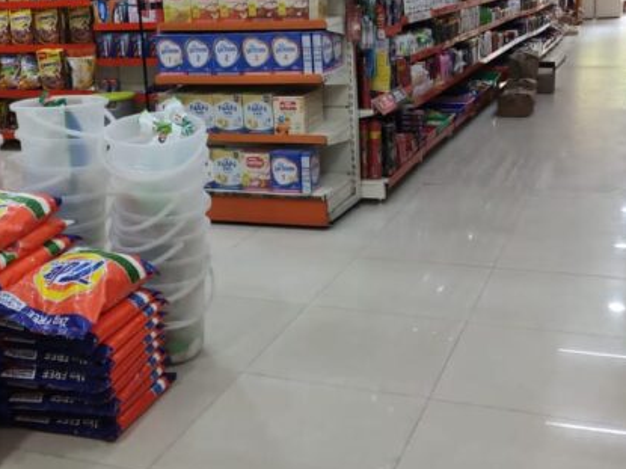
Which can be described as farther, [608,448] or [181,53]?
[181,53]

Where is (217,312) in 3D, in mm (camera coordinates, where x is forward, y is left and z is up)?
(3778, 427, -350)

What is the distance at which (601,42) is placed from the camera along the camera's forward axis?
16.4 m

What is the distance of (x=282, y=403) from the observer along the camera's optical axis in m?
2.97

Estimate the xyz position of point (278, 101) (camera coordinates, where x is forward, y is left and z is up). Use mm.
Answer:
(4812, 201, 768)

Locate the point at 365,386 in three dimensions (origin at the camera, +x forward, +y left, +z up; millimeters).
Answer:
(3066, -188, -546)

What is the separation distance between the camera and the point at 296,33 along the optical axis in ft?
15.3

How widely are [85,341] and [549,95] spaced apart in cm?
818

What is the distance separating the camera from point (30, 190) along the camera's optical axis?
3249 mm

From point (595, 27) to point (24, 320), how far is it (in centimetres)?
2058

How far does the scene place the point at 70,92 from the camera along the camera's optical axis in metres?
7.14

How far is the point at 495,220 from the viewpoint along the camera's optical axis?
16.4 ft

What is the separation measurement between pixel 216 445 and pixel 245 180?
98.6 inches

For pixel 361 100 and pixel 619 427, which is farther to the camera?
pixel 361 100

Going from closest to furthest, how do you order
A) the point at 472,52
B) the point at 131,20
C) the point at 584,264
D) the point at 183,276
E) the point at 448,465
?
the point at 448,465, the point at 183,276, the point at 584,264, the point at 131,20, the point at 472,52

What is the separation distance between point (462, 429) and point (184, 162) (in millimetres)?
1348

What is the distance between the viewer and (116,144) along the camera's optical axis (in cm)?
307

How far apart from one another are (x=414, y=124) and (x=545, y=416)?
373 cm

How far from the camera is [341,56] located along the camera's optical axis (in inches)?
197

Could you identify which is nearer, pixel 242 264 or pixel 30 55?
pixel 242 264

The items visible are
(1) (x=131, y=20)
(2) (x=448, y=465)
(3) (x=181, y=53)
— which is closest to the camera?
(2) (x=448, y=465)

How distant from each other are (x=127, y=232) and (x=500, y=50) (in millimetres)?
7866

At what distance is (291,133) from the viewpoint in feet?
15.8
